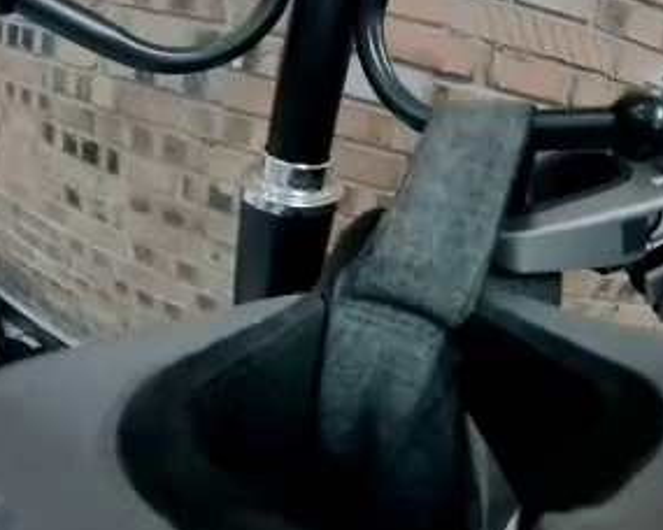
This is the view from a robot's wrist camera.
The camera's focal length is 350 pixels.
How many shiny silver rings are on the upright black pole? There is one shiny silver ring section on the pole.
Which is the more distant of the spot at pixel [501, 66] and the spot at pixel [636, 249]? the spot at pixel [501, 66]
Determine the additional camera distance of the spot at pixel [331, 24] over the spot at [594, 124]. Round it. ~4 cm
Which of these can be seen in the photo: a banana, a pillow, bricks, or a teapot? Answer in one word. Bricks
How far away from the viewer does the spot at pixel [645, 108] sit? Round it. ~7 cm
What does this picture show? A grey strap is looped over a dark bar beside an upright black pole, with curved dark tubes and a patterned wall behind.
